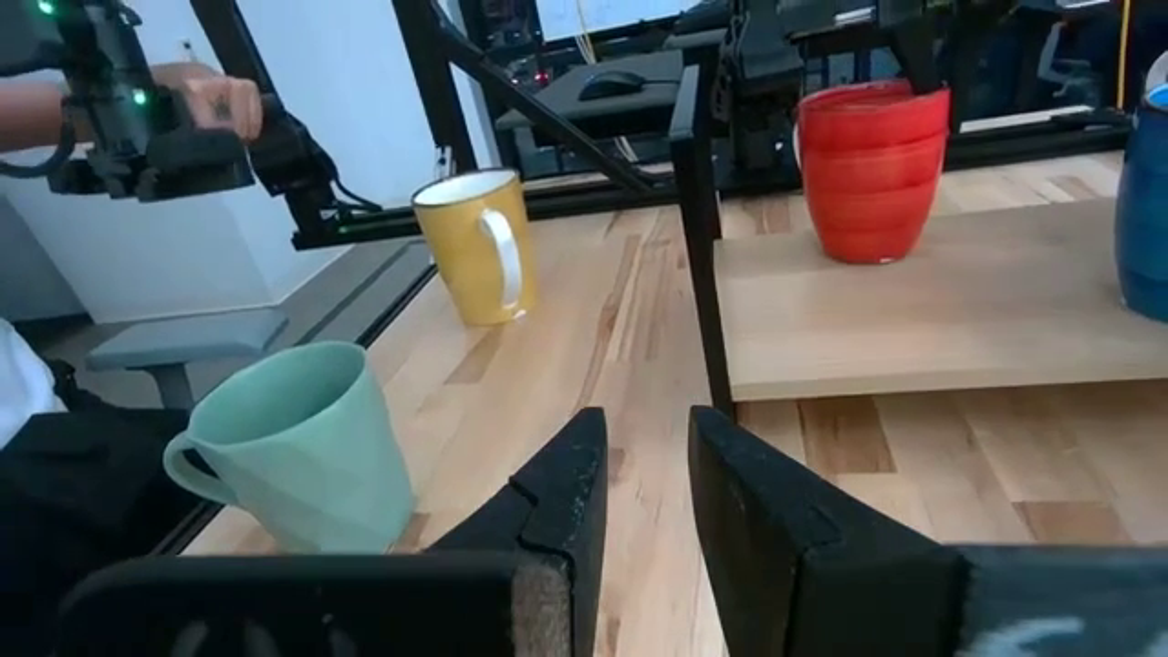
[request] I'd like to know the width of the yellow mug seen at [468, 207]. (Unit: millimeters) Answer in JSON.
[reply] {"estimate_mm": 81}
[request] Roughly how long would you say the yellow mug seen at [468, 207] is in millimeters? Answer in JSON.
[reply] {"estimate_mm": 134}
